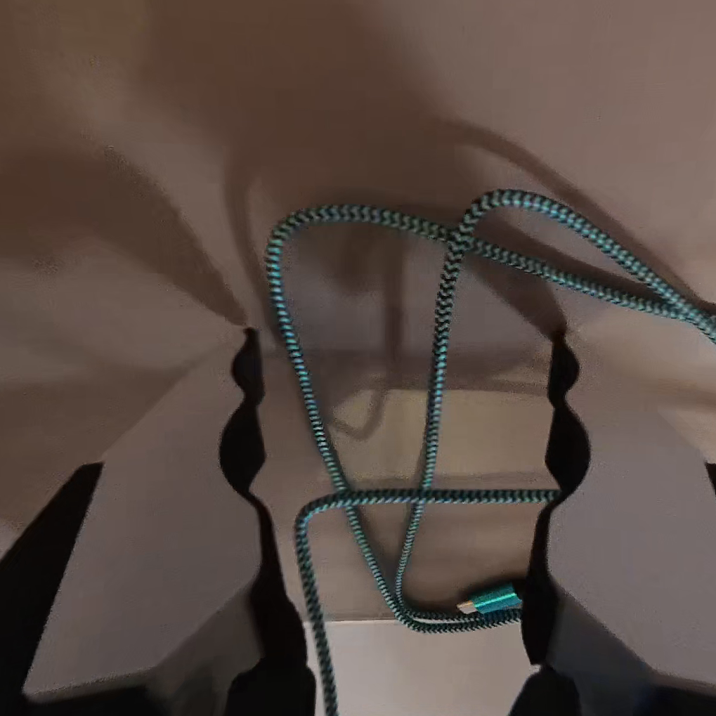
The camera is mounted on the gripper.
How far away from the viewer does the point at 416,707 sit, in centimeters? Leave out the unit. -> 23.5
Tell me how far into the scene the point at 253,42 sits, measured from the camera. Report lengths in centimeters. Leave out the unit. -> 12.1
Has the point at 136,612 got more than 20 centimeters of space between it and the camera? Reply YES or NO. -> NO.
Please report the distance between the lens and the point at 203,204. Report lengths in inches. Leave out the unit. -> 5.6
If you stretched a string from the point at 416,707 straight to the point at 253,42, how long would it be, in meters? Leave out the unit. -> 0.248
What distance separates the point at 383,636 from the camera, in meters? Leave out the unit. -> 0.228
